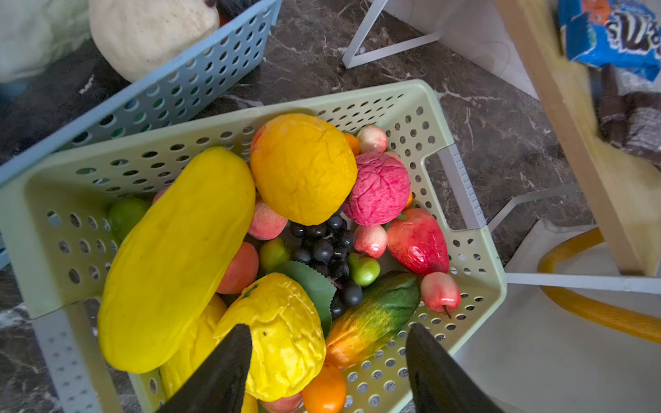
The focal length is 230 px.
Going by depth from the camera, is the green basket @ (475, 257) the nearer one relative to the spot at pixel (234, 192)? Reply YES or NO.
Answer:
NO.
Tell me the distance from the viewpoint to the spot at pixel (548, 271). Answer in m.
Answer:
It's 0.253 m away.
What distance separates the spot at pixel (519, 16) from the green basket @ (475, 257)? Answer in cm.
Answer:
~18.4 cm
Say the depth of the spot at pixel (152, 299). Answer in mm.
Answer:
Estimated at 112 mm.
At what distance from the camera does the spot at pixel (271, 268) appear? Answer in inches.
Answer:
About 7.4 in from the camera.
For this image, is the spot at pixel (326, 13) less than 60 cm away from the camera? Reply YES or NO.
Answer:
YES.
